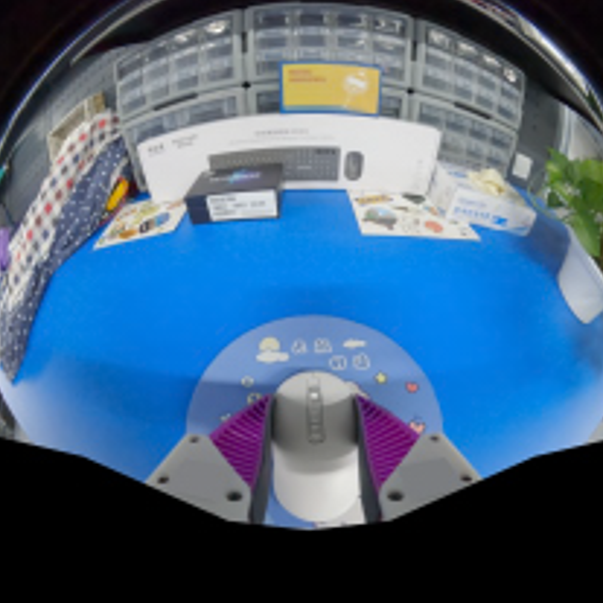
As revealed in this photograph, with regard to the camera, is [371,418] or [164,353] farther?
[164,353]

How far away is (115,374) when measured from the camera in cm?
21.2

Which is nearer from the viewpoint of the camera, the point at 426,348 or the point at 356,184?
the point at 426,348

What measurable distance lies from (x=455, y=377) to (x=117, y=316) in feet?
1.271

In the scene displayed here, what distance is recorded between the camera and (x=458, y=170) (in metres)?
0.348

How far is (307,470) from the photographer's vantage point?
125mm

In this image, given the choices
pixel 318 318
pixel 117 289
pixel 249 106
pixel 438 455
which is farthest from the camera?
pixel 249 106

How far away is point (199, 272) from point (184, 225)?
125mm

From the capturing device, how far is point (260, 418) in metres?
0.126

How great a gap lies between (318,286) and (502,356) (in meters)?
0.226

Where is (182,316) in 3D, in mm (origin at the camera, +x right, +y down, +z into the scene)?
(-131, 16, 257)

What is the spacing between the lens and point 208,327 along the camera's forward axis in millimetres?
248

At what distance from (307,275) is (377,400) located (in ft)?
0.514

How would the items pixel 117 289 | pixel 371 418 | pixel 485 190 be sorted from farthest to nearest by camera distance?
pixel 485 190 → pixel 117 289 → pixel 371 418

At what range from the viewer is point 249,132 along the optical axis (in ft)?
1.079

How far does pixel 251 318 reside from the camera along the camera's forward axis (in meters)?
0.253

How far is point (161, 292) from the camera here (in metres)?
0.280

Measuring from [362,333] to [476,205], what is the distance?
1.019 ft

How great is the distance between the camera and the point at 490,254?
0.308 meters

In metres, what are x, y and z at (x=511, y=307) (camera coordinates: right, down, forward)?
(0.274, 0.008, 0.248)

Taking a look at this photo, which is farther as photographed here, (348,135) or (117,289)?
(348,135)

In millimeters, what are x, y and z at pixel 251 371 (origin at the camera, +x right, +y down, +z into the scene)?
(-43, 61, 214)

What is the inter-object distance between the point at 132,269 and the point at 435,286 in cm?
40.9
